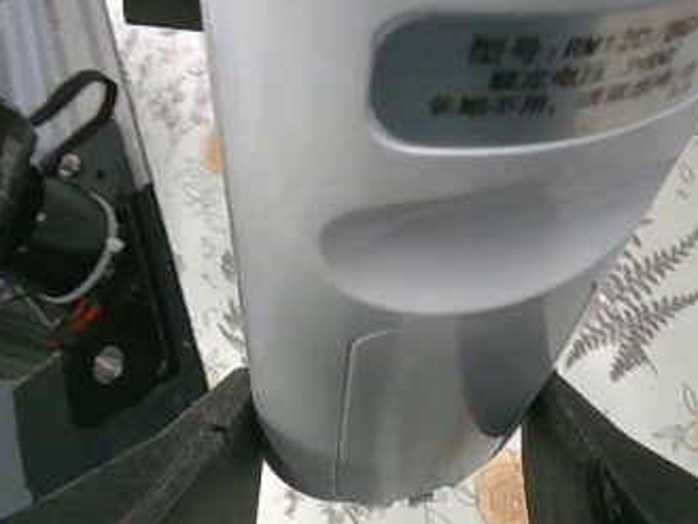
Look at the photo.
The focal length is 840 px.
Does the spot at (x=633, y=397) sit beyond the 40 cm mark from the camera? No.
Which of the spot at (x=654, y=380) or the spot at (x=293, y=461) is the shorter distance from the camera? The spot at (x=293, y=461).
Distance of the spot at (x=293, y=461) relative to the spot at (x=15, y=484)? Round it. Roughly 39 cm.
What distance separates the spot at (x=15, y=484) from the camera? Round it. Roughly 46 cm.
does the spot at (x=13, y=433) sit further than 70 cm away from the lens No.
